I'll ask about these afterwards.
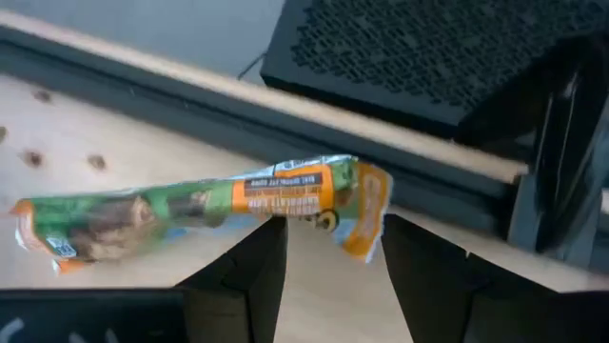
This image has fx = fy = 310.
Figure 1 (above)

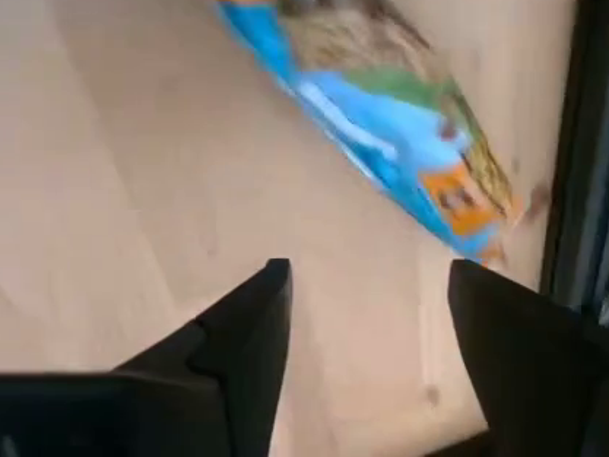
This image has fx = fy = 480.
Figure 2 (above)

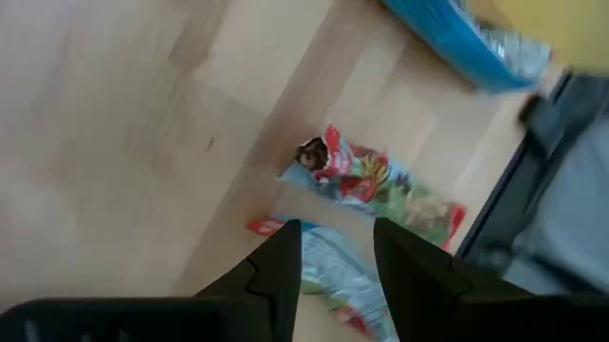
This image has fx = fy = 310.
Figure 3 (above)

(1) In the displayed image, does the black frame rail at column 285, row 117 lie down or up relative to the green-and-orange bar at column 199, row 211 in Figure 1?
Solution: Up.
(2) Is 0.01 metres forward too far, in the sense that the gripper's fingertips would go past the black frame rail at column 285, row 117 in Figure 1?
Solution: No.
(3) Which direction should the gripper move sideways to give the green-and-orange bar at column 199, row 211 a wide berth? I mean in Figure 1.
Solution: Right.
